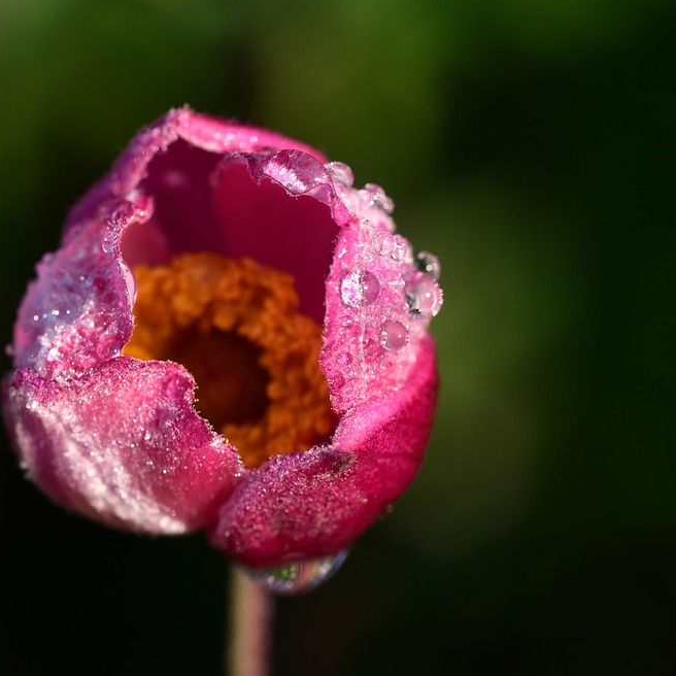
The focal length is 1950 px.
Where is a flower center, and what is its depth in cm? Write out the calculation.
Pixel: (238, 350)
Endpoints: (164, 266), (316, 443)
Span in the image = sqrt((316 - 164)**2 + (443 - 266)**2) = 233 px
Physical span ~ 1.3 cm
Depth = focal length * physical span / span in the image = 1950 * 1.3 / 233 = 10.9 cm
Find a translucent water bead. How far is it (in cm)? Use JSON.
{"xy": [297, 575], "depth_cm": 10.7}
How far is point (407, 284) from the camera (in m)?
0.101
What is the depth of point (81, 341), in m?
0.100
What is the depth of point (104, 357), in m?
0.100
